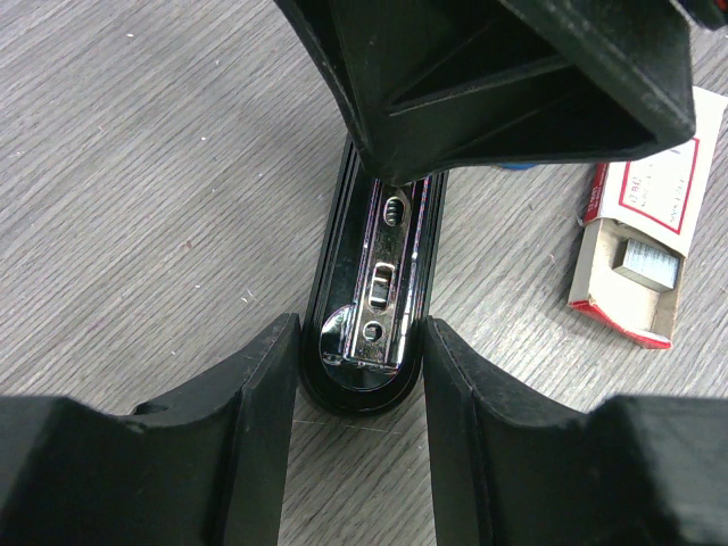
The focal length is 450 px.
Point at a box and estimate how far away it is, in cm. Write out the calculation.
Pixel: (645, 201)
Edges: (590, 199), (695, 223)
Apparent size = √((695 − 590)² + (223 − 199)²) = 108 px
True size ≈ 3.8 cm
Distance = focal length × true size ÷ apparent size = 450 × 3.8 ÷ 108 = 15.8 cm
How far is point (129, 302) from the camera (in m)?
0.15
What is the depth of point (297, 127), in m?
0.17
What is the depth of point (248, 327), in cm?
15.3
